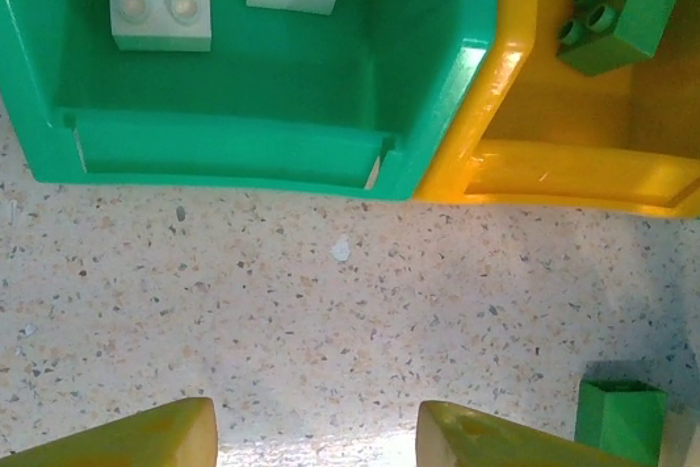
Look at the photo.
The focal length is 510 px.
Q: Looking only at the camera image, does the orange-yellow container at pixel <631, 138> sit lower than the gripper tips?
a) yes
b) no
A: b
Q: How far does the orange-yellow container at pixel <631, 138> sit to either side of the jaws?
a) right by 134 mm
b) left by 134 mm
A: a
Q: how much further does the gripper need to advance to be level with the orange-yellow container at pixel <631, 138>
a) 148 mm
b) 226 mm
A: a
